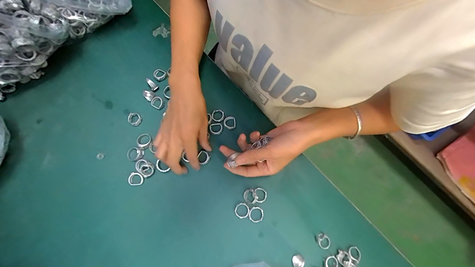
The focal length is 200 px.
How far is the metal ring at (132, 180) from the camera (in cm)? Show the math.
Opposite edges: (127, 179), (144, 179)
Physical size ≈ 2.9 cm
Size in pixels = 144 - 127 = 17 px
Distance from the camera = focal length · physical size / size in pixels = 200 · 2.9 / 17 = 34.1 cm
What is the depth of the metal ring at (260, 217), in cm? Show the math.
Opposite edges: (256, 206), (256, 222)
Physical size ≈ 2.7 cm
Size in pixels = 222 - 206 = 16 px
Distance from the camera = focal length · physical size / size in pixels = 200 · 2.7 / 16 = 33.8 cm
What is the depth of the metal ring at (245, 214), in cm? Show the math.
Opposite edges: (241, 202), (241, 218)
Physical size ≈ 2.7 cm
Size in pixels = 218 - 202 = 16 px
Distance from the camera = focal length · physical size / size in pixels = 200 · 2.7 / 16 = 33.8 cm
